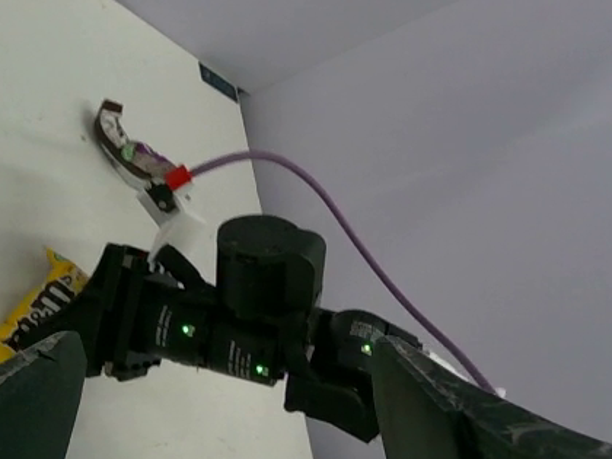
Is the spot at pixel [123, 249] nearer the camera than the spot at pixel [523, 156], or is it the reverse?
Options: the spot at pixel [523, 156] | the spot at pixel [123, 249]
the spot at pixel [123, 249]

Which one is less deep in the scene, the spot at pixel [29, 265] or the spot at pixel [538, 209]?
Options: the spot at pixel [538, 209] | the spot at pixel [29, 265]
the spot at pixel [29, 265]

Which is the more faraway one, the spot at pixel [162, 225] or the spot at pixel [477, 72]?
Options: the spot at pixel [162, 225] | the spot at pixel [477, 72]
the spot at pixel [477, 72]

The spot at pixel [85, 159] is how far from the camera?
Options: 58.1cm | 32.0cm | 17.7cm
58.1cm

distance from the spot at pixel [123, 249] to the spot at pixel [162, 225]?
Options: 6.5cm | 3.2cm | 9.3cm | 4.5cm
4.5cm

If you stretched a string from the spot at pixel [85, 159] straight to the spot at pixel [29, 265], how long would it be?
Options: 4.2cm | 28.5cm | 7.9cm | 15.0cm
15.0cm

